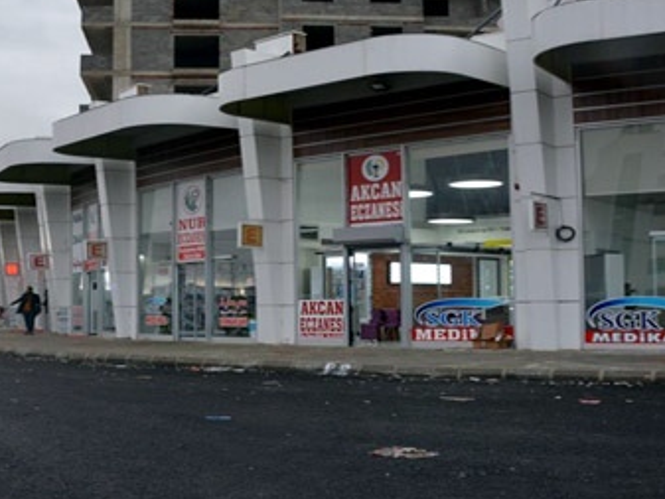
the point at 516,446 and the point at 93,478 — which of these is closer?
the point at 93,478

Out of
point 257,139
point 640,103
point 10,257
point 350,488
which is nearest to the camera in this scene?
point 350,488

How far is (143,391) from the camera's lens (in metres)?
11.7

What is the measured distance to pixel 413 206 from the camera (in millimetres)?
18951

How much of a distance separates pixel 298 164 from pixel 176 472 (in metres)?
14.9

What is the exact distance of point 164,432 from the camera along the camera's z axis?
792 centimetres

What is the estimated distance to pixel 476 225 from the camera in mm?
18542

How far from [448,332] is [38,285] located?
2435 cm

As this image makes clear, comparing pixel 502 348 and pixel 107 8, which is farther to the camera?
pixel 107 8

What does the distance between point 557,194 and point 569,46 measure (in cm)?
305

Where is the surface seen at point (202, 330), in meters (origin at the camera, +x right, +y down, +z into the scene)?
(-3.38, 2.09, 22.72)

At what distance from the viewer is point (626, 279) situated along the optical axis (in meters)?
16.7

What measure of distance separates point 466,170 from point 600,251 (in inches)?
127

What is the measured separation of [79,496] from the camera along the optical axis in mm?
5349

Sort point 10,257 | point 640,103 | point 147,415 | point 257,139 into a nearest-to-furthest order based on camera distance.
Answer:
point 147,415 → point 640,103 → point 257,139 → point 10,257

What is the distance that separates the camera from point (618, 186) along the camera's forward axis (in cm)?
1688

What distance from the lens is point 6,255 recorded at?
4423cm

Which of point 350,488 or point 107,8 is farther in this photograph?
point 107,8

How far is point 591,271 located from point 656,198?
1.77 meters

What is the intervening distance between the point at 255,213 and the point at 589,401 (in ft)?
37.7

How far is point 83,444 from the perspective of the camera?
7290 mm

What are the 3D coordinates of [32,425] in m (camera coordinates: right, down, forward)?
(-2.93, 1.71, 8.48)

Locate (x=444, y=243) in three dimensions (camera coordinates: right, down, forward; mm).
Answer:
(2370, -121, 18866)
